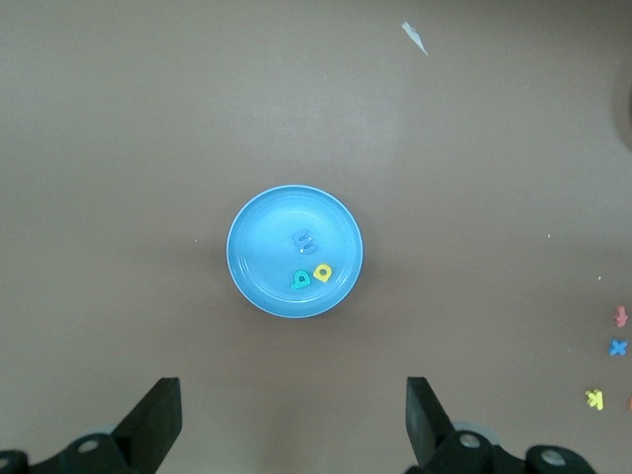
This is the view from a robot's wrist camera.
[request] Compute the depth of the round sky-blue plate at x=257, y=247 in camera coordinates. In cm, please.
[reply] 57.4 cm
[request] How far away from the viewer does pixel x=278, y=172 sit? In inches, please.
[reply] 22.2 in
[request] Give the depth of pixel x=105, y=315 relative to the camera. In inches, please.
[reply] 23.3 in
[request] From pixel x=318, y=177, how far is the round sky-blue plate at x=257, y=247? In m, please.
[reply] 0.138 m
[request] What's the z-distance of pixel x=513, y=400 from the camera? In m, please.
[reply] 0.629 m
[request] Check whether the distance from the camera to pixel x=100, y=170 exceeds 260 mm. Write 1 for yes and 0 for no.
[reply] 1
